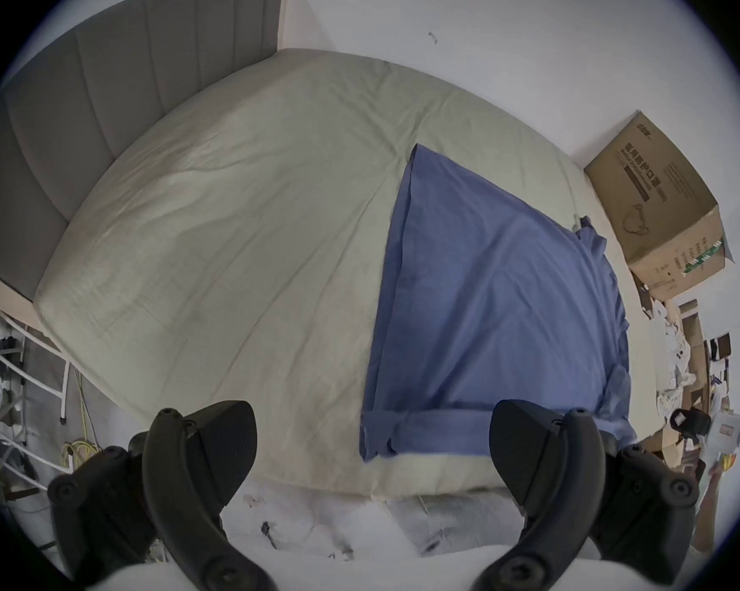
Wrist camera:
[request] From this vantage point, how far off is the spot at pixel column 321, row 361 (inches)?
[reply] approx. 8.8 in
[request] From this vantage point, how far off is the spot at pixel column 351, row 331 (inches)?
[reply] approx. 9.5 in
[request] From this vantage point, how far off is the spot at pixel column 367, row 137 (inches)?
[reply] approx. 14.4 in
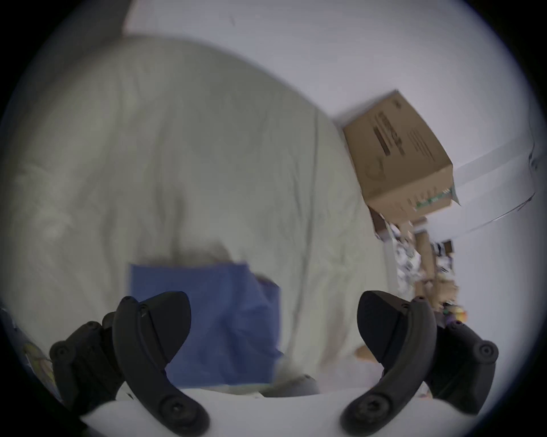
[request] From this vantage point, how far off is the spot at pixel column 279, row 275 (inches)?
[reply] approx. 12.9 in
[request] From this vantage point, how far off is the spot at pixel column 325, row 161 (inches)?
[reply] approx. 26.9 in
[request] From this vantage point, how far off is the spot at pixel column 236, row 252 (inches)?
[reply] approx. 11.8 in
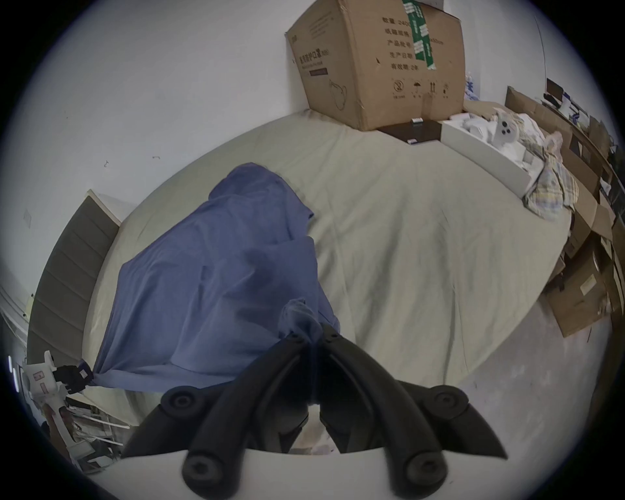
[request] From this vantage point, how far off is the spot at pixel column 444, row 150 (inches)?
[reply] approx. 13.8 in
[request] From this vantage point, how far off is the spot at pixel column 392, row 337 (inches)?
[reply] approx. 6.8 in
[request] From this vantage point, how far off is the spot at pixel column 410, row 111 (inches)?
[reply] approx. 17.9 in
